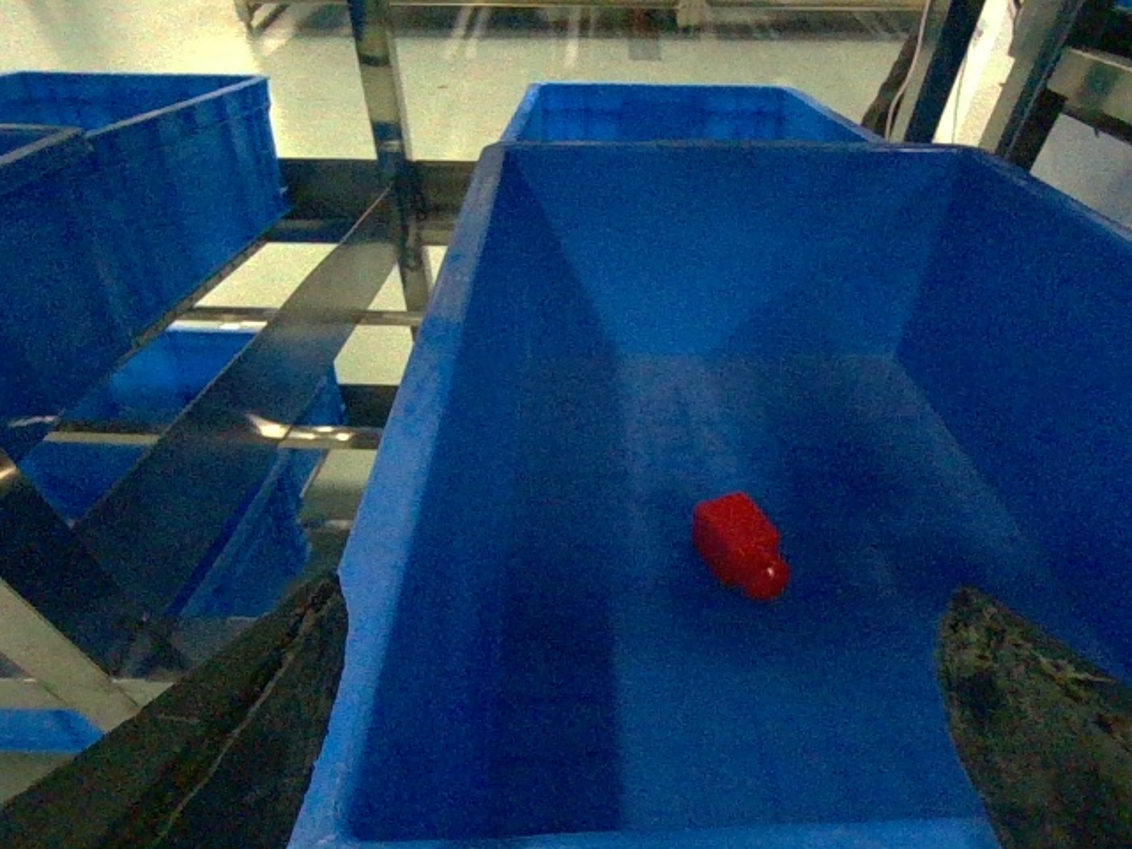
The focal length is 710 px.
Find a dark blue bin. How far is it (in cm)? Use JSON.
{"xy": [556, 110], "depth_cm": 88.9}
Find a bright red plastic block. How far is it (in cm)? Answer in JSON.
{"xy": [733, 535], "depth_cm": 37.8}
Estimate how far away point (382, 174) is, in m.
0.93
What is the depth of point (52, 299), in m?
0.51
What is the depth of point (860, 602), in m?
0.39
